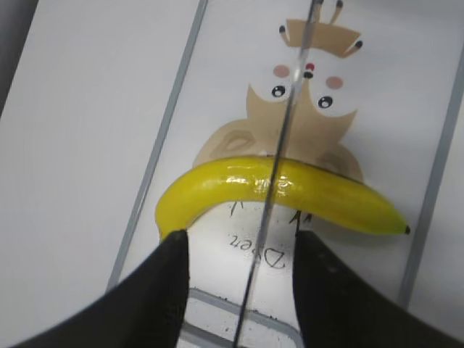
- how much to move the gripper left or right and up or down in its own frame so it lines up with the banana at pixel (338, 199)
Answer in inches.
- Right by 2.7 in, down by 1.3 in.
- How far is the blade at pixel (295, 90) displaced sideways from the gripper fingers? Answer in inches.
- Right by 1.8 in.
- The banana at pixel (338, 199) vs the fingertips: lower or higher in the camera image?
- Higher.
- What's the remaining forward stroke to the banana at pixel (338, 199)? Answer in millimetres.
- 115 mm.
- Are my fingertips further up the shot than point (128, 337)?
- Yep.
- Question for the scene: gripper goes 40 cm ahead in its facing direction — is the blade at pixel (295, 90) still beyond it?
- Nope.
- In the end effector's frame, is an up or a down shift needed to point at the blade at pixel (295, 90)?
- Up.
